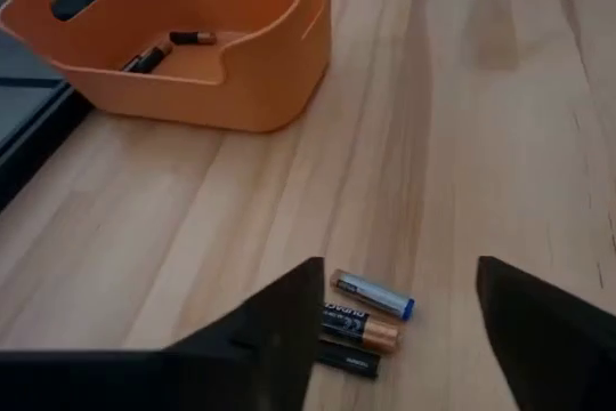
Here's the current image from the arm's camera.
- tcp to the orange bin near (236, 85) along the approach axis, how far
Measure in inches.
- 5.4 inches forward.
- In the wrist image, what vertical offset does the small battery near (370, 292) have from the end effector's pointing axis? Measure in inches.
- The small battery near (370, 292) is 1.8 inches down.
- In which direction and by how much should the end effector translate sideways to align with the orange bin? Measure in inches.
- About 3.4 inches left, I think.
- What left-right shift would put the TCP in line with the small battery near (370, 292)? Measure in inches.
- Estimate: 0.3 inches left.
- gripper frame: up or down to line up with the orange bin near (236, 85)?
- Move up.
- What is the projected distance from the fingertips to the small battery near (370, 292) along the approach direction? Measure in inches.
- 2.3 inches along the approach axis.
